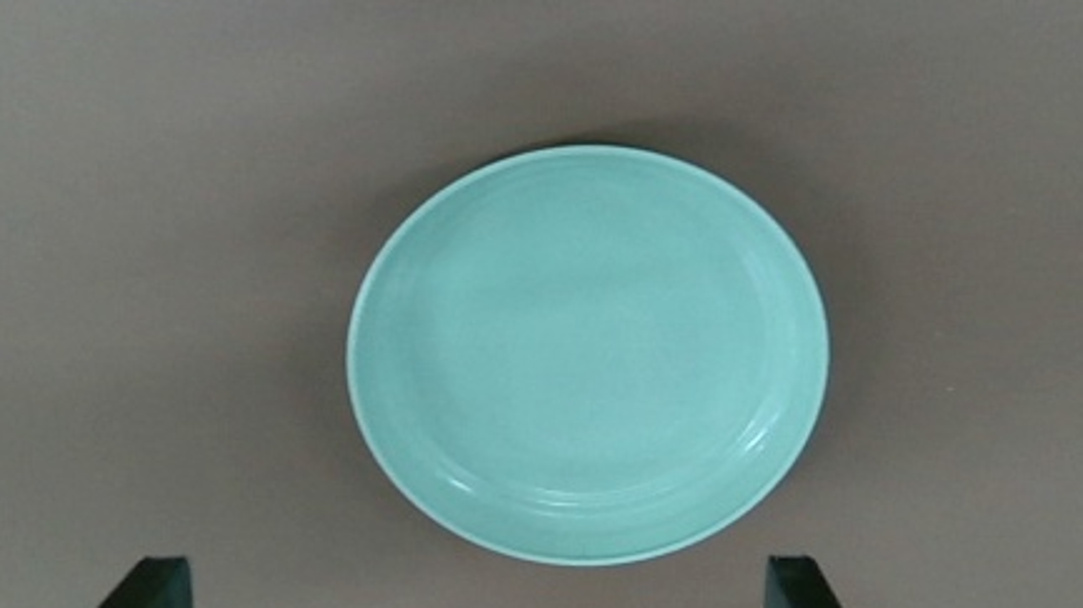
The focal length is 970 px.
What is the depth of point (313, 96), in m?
0.384
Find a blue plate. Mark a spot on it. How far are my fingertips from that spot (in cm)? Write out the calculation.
Where the fingertips would meet: pixel (482, 577), depth ≈ 16.4 cm
Blue plate: pixel (589, 344), depth ≈ 41.7 cm
Forward = object depth - fingertip depth = 41.7 - 16.4 = 25.3 cm
Right of the fingertips ≈ 3.0 cm
Down from the fingertips ≈ -0.5 cm
Total distance = √(forward² + right² + down²) = √(25.3² + 3.0² + (-0.5)²) = 25.5 cm
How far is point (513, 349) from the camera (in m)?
0.418
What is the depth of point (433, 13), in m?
0.372
